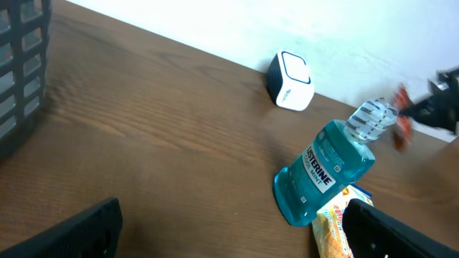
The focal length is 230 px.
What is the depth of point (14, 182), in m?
0.21
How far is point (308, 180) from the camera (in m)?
0.27
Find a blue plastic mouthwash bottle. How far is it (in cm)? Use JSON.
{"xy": [335, 160], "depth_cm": 24.2}
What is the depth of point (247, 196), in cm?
30.5
